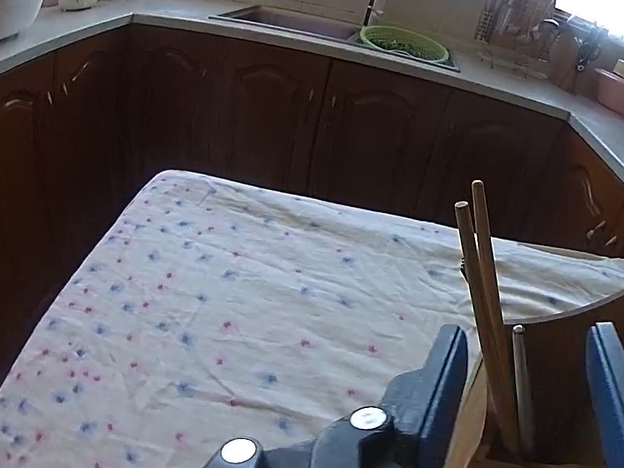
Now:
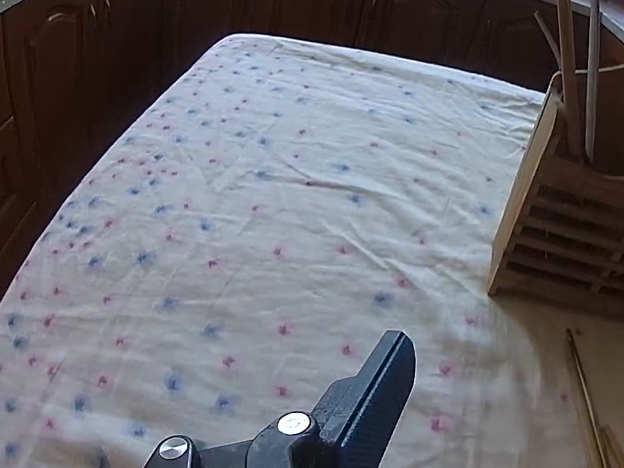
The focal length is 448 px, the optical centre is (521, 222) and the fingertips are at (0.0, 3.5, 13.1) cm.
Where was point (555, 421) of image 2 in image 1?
out of view
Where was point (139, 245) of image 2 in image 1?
out of view
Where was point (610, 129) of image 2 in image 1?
[552, 392]
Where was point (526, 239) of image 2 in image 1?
out of view
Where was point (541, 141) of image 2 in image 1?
[474, 429]
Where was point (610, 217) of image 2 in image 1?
out of view
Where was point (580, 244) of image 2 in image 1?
out of view
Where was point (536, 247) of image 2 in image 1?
out of view
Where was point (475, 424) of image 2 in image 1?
out of view
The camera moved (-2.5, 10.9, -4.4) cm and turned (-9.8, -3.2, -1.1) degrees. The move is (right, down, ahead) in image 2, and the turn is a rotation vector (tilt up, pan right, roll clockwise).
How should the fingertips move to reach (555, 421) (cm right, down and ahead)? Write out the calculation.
In image 1: out of view, so can't triangulate
Estimated depth ≈ 24.4 cm
Right of the camera ≈ 2.0 cm
Down from the camera ≈ 11.7 cm
Offset = (right, down, depth) - fingertips = (2.0, 11.7, 24.4) - (0.0, 3.5, 13.1) = (2.0, 8.2, 11.3) cm
Between the fingers? no
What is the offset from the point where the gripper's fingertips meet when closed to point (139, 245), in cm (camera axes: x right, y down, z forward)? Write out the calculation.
In image 1: out of view, so can't triangulate
Estimated depth ≈ 21.4 cm
Right of the camera ≈ -25.2 cm
Down from the camera ≈ 1.5 cm
Offset = (right, down, depth) - fingertips = (-25.2, 1.5, 21.4) - (0.0, 3.5, 13.1) = (-25.2, -2.0, 8.3) cm
Between the fingers? no
